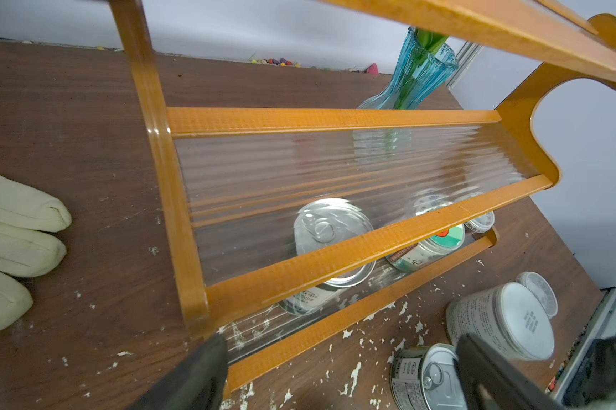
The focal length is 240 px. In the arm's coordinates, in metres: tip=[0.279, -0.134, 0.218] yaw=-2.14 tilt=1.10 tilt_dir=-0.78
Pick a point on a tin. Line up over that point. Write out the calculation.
Tin: at (425, 383)
Spot straight below the gripper: (271, 368)
Gap right in the image ~ 0.155 m
Gap up in the image ~ -0.012 m
Image right, in the arm's axes = (cos(yaw), sin(yaw)) = (cos(-2.14), sin(-2.14)) = (-0.539, -0.842)
Image up, in the arm's axes = (-sin(yaw), cos(yaw)) = (0.842, -0.539)
Move = gap right * image right + gap up * image up = 0.155 * (-0.539, -0.842) + (-0.012) * (0.842, -0.539) = (-0.094, -0.124) m
New position = tip + move = (0.279, -0.134) + (-0.094, -0.124) = (0.185, -0.258) m
Length of the move = sqrt((-0.094)**2 + (-0.124)**2) = 0.156 m
Already lined up (within 0.02 m)? 0.156 >= 0.02, so no
